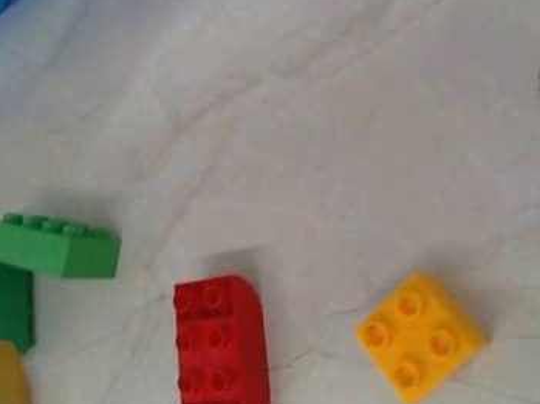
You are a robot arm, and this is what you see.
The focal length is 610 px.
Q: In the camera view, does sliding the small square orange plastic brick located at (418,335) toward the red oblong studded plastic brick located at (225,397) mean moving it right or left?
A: Left
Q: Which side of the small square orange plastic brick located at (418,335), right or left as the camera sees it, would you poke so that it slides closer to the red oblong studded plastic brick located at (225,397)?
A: Right
